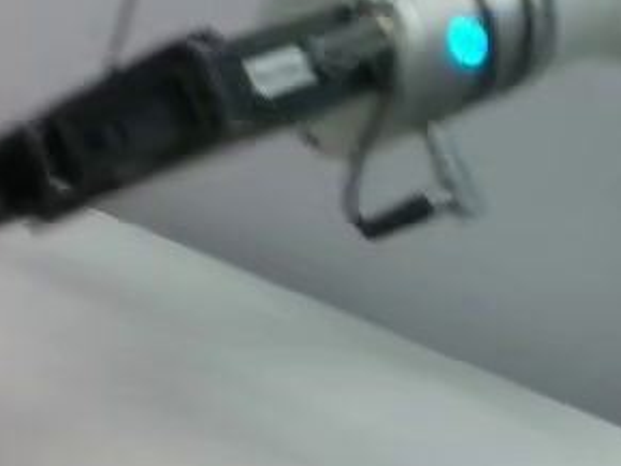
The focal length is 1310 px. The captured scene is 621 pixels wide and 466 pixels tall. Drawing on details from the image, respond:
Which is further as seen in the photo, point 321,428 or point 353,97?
point 321,428

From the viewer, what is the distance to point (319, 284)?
836 millimetres

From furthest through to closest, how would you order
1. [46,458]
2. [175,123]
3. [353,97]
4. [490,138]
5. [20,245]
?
[490,138] → [20,245] → [46,458] → [353,97] → [175,123]

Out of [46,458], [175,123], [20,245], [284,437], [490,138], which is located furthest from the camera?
[490,138]

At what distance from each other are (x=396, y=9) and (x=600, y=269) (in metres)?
0.466

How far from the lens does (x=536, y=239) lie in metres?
0.813

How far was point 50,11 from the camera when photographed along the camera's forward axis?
0.812 meters

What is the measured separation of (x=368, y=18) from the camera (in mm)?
376

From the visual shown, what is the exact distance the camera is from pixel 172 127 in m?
0.315

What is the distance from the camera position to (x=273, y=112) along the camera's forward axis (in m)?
0.343

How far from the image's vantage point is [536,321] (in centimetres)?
82.7

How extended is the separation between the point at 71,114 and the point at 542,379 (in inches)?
22.54

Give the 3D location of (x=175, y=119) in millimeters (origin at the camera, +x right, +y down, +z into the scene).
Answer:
(-32, -27, 315)

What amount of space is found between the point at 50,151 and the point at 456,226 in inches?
21.06

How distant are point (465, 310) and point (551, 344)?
59 millimetres

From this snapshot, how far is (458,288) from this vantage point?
32.60 inches

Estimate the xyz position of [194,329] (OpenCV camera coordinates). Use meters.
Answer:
(-0.058, 0.048, 0.651)

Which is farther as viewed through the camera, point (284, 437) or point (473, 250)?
point (473, 250)

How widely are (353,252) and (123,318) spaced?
233 mm

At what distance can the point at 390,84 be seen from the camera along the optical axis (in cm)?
38.4

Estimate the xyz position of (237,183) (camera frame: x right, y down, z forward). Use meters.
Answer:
(-0.046, -0.031, 0.828)

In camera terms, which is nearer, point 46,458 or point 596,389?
point 46,458

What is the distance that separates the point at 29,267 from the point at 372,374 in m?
0.185
